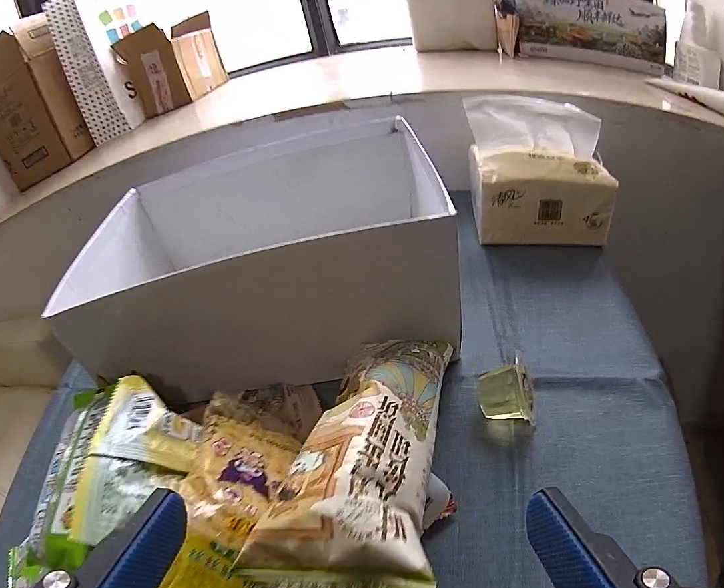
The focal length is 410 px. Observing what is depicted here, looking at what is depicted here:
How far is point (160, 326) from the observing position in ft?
0.800

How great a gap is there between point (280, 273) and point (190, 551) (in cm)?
15.4

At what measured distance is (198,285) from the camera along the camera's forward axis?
227 mm

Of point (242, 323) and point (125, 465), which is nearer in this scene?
point (125, 465)

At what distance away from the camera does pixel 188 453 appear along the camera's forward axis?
0.184 meters

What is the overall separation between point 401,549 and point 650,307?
63.6cm

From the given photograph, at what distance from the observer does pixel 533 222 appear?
36.2 cm

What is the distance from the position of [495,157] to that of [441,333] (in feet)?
0.641

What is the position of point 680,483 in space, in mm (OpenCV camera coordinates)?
(207, 107, 182)

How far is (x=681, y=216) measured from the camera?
44.1 centimetres

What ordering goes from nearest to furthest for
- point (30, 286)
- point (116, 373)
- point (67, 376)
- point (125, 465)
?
point (125, 465), point (116, 373), point (67, 376), point (30, 286)

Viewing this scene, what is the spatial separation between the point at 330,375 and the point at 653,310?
565mm

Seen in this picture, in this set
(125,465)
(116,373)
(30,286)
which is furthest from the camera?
(30,286)

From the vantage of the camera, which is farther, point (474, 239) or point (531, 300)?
point (474, 239)

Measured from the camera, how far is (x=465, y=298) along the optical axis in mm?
336

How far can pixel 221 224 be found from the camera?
42.4 centimetres

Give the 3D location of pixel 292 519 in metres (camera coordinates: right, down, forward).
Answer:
(-0.025, 0.079, 0.127)

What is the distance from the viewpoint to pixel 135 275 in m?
0.368

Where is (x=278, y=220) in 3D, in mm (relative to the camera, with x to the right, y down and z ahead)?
(-87, -80, 426)

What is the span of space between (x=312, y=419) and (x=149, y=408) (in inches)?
4.03

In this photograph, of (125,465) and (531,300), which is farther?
(531,300)

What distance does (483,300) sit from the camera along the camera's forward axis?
332mm

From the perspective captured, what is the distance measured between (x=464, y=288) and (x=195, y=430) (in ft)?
0.804
